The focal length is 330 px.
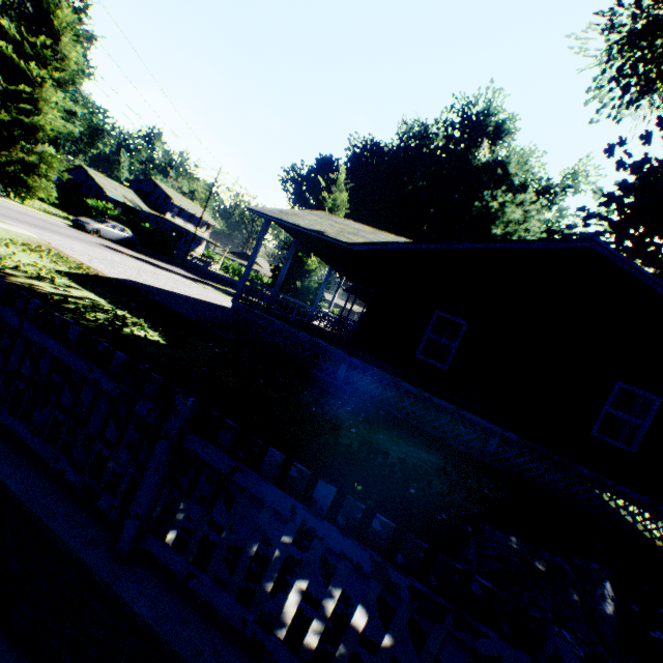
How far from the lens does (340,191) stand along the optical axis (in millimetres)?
29031

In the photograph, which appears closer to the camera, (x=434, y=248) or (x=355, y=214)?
(x=434, y=248)

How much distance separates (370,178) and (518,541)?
47070 mm

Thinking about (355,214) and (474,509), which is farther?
(355,214)

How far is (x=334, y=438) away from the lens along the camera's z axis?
21.1 ft

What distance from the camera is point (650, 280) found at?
8328 mm

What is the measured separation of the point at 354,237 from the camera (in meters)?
12.2

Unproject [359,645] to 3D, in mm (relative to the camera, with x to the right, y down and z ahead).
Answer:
(165, 1821, 1920)

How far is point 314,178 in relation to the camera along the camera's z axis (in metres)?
53.3

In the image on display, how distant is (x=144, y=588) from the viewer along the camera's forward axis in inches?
90.0

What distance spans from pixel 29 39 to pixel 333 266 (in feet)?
93.1

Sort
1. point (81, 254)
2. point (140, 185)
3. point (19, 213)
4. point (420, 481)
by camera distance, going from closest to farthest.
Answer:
point (420, 481)
point (81, 254)
point (19, 213)
point (140, 185)

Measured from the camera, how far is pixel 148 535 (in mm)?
2391

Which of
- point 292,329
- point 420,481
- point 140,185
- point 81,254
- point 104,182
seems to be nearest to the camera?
point 420,481

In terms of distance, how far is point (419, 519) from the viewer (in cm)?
507

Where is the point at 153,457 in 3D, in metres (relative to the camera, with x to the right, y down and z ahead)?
(-1.27, 0.90, 2.36)

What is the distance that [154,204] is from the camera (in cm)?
5475

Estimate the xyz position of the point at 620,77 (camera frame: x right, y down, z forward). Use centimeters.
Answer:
(1097, -967, 1260)

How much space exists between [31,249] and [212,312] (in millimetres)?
6439

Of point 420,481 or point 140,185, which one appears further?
point 140,185

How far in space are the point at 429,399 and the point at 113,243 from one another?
1131 inches

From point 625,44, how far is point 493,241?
11.7 m

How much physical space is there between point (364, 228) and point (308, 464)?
40.7 feet
